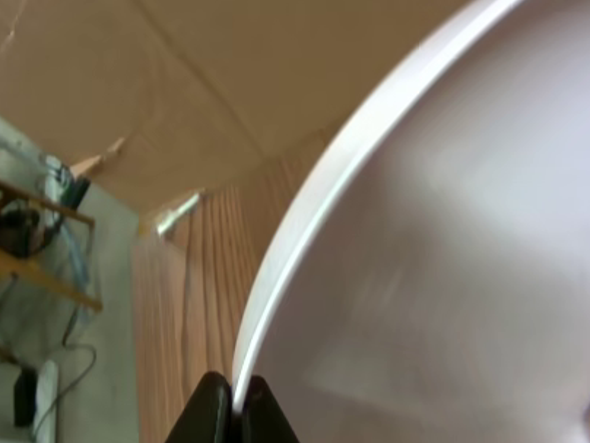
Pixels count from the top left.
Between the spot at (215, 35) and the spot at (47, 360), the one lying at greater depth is the spot at (47, 360).
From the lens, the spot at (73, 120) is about 386 millimeters away.
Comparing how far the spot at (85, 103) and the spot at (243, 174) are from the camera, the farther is the spot at (243, 174).
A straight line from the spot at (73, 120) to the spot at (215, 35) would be 141 millimeters long.
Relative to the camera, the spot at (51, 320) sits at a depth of 1903 millimeters.
